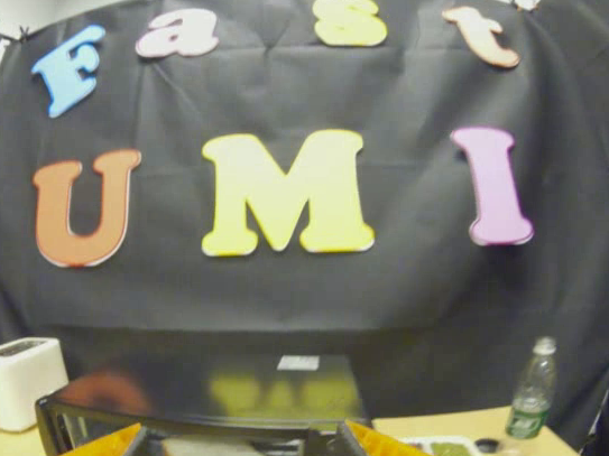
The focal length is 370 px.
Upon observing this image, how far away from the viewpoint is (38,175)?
2.382 ft

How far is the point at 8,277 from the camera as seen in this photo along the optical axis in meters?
0.681

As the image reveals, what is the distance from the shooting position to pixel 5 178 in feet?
2.353

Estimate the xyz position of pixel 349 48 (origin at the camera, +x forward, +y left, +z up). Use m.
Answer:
(0.841, -0.140, 0.544)

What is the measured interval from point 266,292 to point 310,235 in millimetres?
166

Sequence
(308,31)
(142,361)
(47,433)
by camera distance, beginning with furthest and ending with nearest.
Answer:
(308,31)
(142,361)
(47,433)

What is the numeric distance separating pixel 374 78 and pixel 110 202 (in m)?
0.726

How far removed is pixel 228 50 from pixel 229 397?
0.884 meters

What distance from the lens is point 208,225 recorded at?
29.55 inches

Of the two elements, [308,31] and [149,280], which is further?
[308,31]

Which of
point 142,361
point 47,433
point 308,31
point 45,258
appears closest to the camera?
point 47,433

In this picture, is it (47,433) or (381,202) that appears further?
(381,202)

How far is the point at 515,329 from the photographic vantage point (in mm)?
754

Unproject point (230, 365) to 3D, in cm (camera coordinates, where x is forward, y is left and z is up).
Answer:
(41.8, 9.1, -19.8)

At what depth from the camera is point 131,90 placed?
0.781 m

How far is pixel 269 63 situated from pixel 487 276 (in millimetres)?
769

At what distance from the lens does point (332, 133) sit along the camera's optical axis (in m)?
0.810

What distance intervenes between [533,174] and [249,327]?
0.846 meters

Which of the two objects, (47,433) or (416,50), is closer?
(47,433)

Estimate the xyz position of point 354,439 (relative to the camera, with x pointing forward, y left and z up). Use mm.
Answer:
(119, -24, -93)

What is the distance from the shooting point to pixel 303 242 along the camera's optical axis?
762 millimetres

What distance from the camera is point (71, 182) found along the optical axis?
2.409 ft

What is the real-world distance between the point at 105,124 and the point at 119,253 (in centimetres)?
37.7
